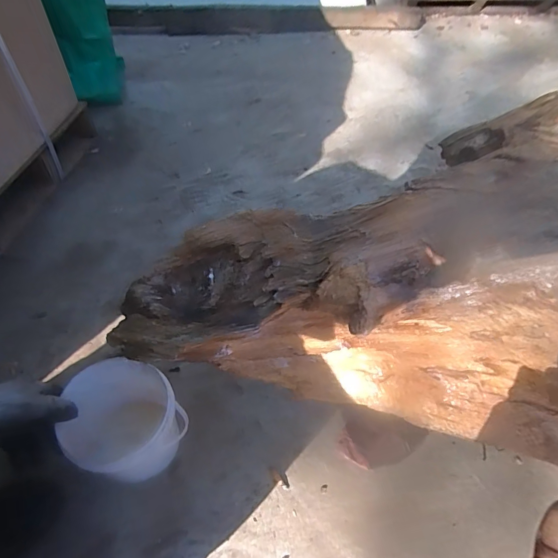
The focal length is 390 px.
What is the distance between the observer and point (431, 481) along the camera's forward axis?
24.77 inches

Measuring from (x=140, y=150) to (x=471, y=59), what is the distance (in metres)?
1.331

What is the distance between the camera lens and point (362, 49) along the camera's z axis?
1.672 meters

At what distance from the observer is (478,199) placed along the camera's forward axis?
27.3cm

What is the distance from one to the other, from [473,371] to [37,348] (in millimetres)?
778

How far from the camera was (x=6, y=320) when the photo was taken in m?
0.787

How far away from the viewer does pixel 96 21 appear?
1.248m

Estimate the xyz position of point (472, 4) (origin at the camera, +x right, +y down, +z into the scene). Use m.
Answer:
(0.865, -1.227, 1.942)

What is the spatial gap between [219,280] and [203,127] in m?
1.129

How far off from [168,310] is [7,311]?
0.699 m

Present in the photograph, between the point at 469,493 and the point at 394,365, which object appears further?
the point at 469,493

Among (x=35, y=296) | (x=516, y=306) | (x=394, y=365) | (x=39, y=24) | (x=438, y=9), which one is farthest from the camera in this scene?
(x=438, y=9)

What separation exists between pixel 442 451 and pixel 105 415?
569 millimetres

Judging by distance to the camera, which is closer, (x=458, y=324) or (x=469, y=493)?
(x=458, y=324)

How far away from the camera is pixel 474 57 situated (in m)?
1.674

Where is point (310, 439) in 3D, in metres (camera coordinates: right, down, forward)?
(0.053, 0.279, 0.652)

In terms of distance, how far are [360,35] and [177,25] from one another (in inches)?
30.46

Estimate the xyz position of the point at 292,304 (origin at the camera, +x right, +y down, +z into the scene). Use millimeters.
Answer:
(9, 20, 292)

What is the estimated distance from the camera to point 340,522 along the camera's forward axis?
0.575 metres

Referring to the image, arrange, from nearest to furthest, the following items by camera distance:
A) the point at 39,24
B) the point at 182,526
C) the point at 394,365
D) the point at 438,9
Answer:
the point at 394,365
the point at 182,526
the point at 39,24
the point at 438,9

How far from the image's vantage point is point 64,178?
1151 millimetres

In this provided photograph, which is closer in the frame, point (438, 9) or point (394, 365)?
point (394, 365)

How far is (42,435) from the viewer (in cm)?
48.2
